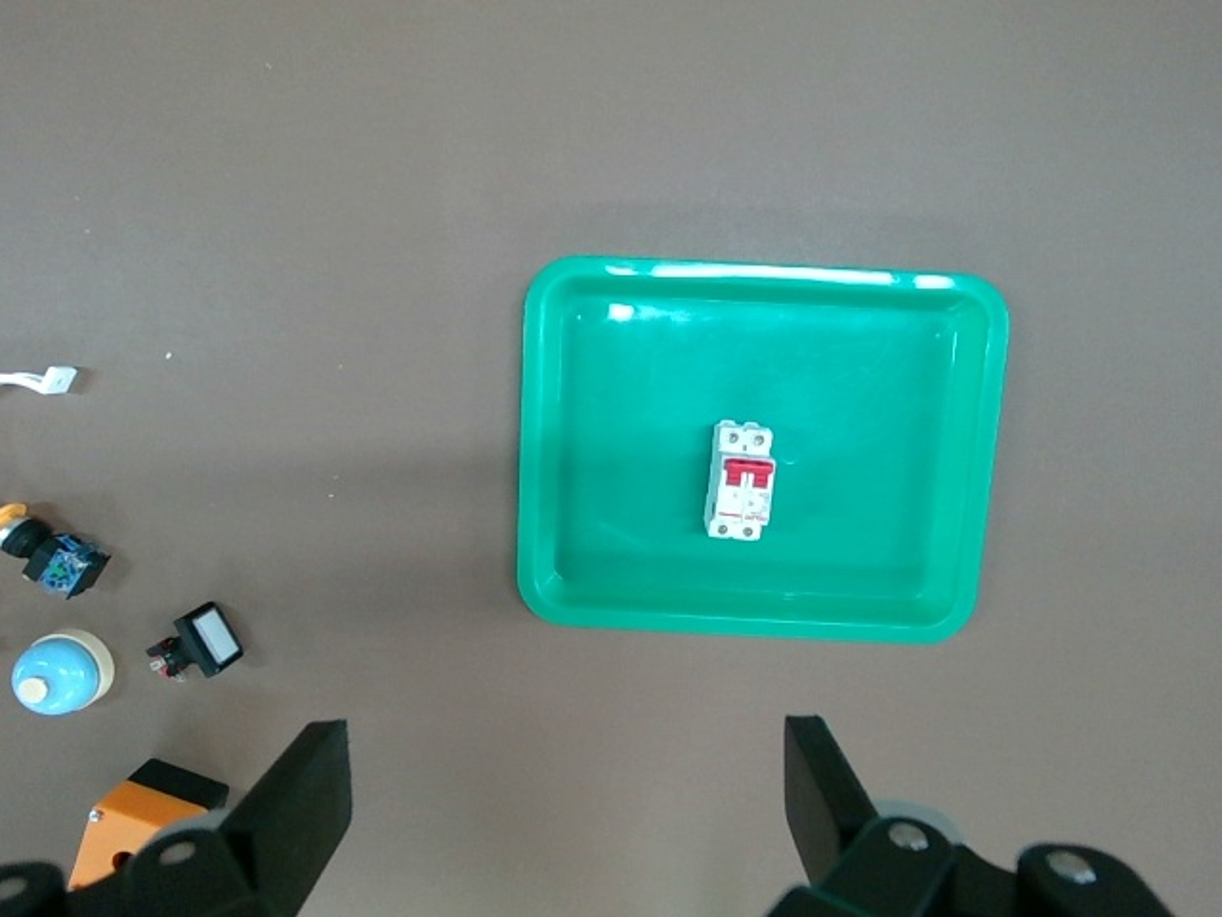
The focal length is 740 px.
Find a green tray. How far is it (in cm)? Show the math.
Location: (871, 371)
Edges: (523, 439), (992, 461)
Size in pixels = √((992 - 523)² + (461 - 439)²) = 470 px
Physical size ≈ 33.2 cm
Depth = focal length × physical size / size in pixels = 740 × 33.2 / 470 = 52.3 cm
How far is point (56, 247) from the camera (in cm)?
53.6
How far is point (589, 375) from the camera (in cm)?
53.9
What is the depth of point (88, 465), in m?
0.559
